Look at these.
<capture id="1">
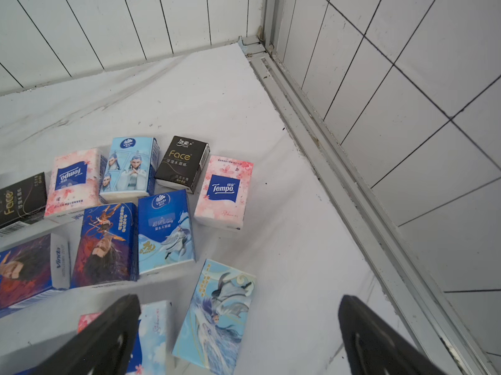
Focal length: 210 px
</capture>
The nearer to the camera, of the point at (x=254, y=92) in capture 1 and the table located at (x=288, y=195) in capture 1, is the table located at (x=288, y=195) in capture 1.
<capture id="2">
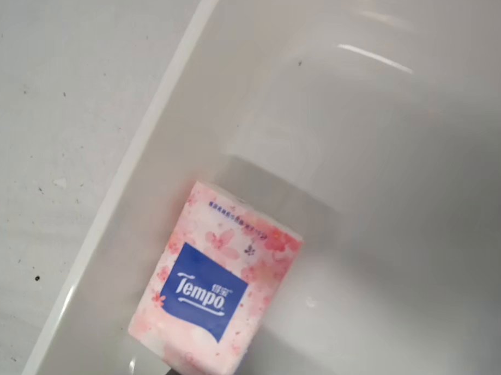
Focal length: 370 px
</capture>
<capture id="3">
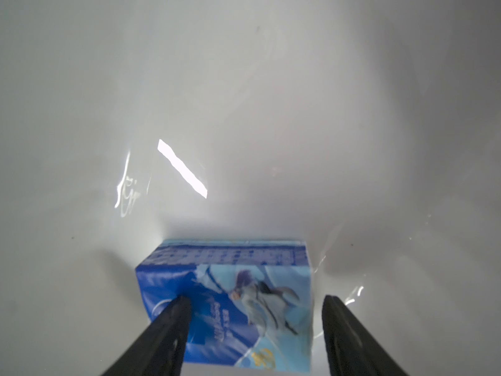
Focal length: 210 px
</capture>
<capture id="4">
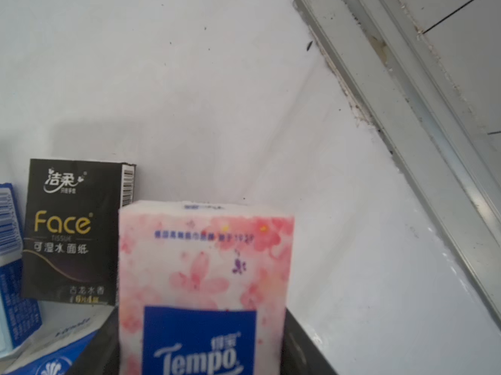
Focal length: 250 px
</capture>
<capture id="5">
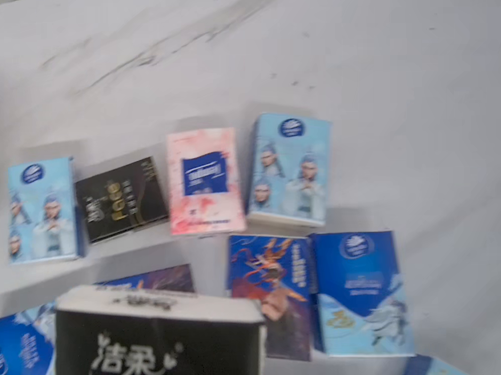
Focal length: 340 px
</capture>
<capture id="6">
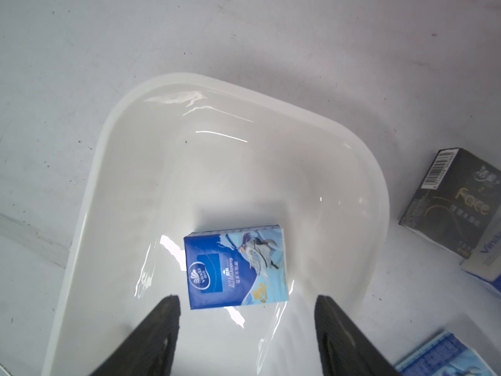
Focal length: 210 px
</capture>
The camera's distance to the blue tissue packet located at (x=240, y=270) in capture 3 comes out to 8.8 cm.
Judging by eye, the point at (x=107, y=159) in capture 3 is 9.7 cm from the camera.
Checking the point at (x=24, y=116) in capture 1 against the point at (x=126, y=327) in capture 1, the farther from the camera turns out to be the point at (x=24, y=116) in capture 1.
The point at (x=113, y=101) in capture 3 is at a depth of 8.8 cm.
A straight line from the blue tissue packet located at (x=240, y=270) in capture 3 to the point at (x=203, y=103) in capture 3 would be 6.5 cm long.
